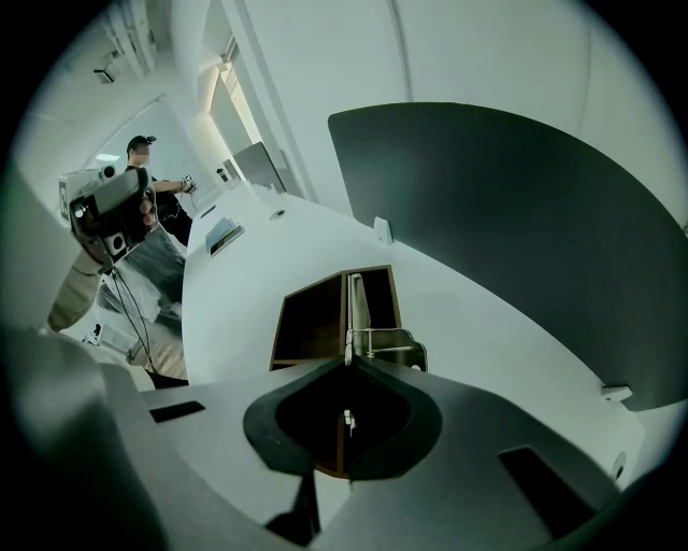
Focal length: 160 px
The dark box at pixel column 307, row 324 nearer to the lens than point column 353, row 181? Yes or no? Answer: Yes
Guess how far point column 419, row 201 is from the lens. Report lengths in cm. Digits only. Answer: 22.5
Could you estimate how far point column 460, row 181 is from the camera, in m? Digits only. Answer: 0.155
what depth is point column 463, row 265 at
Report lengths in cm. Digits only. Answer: 24.0
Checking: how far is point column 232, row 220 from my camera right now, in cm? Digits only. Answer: 70.9
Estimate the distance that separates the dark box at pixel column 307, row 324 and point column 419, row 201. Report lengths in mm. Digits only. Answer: 265
